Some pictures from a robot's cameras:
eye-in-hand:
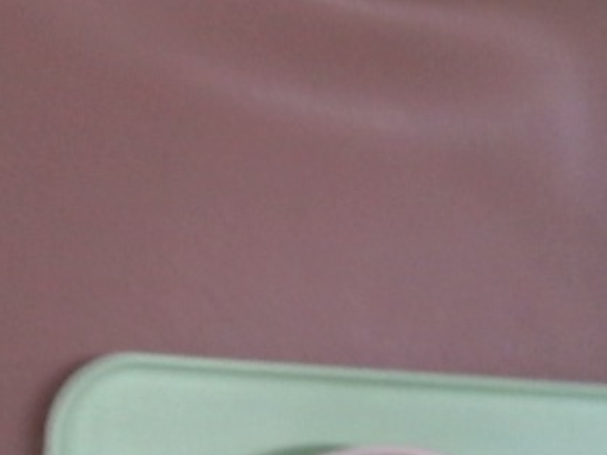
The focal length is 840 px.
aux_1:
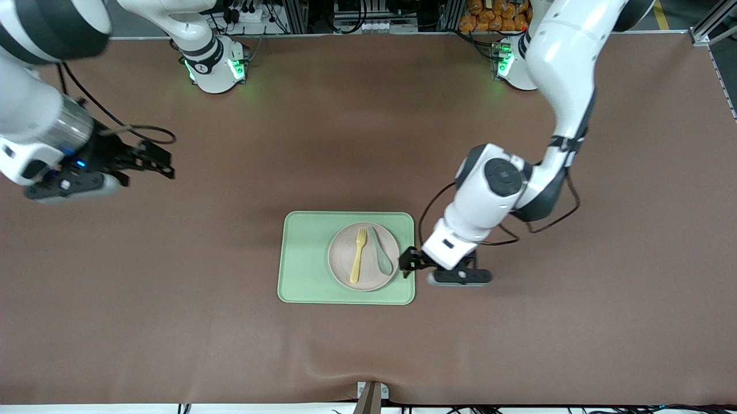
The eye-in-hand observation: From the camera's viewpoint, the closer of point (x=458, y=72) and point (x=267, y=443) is point (x=267, y=443).
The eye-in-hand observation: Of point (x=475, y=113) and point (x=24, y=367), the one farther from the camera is point (x=475, y=113).
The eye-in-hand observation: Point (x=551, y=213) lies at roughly 453 mm from the camera.
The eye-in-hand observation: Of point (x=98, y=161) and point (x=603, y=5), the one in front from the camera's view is point (x=98, y=161).
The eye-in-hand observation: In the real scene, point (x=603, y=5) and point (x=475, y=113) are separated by 110 mm, point to point.
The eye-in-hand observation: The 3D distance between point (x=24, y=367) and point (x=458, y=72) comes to 259 mm.
